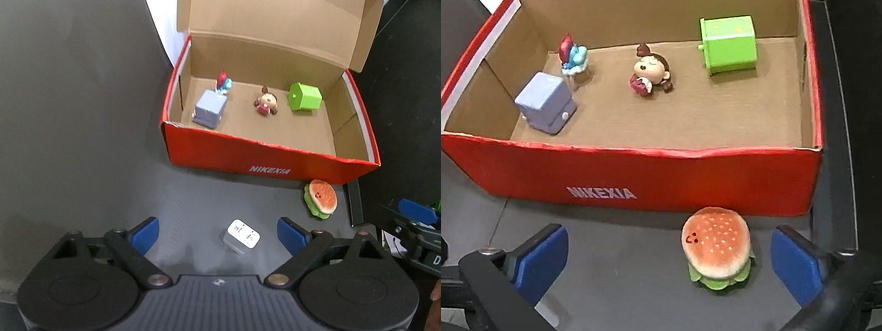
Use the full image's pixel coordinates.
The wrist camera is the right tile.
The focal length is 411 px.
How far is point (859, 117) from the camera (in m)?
0.31
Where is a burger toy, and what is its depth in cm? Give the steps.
Pixel: (718, 250)
Edge pixels: (686, 256), (751, 241)
Apparent size = sqrt((751 - 686)^2 + (256 - 241)^2) = 67 px
Actual size ≈ 4.5 cm
Depth = focal length * actual size / apparent size = 411 * 4.5 / 67 = 27.6 cm
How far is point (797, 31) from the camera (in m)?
0.39
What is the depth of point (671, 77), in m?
0.41
